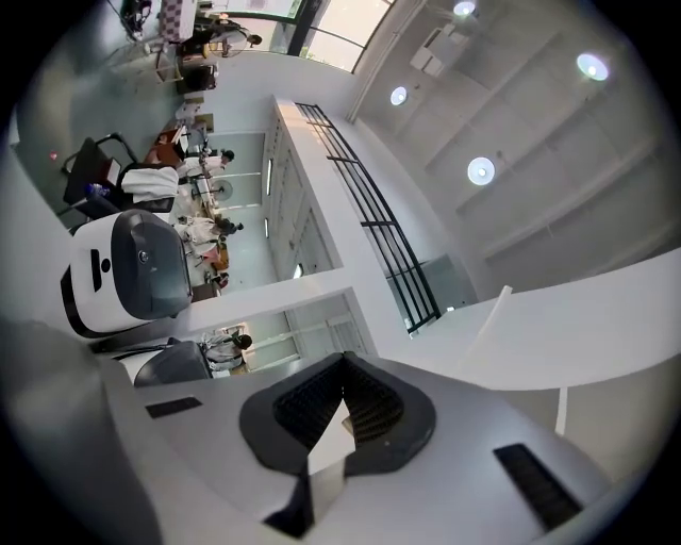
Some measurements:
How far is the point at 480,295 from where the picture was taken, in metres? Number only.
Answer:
2.68
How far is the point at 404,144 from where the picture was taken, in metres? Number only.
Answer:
3.94
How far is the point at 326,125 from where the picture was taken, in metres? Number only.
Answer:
3.08
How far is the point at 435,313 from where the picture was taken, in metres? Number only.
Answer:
2.11
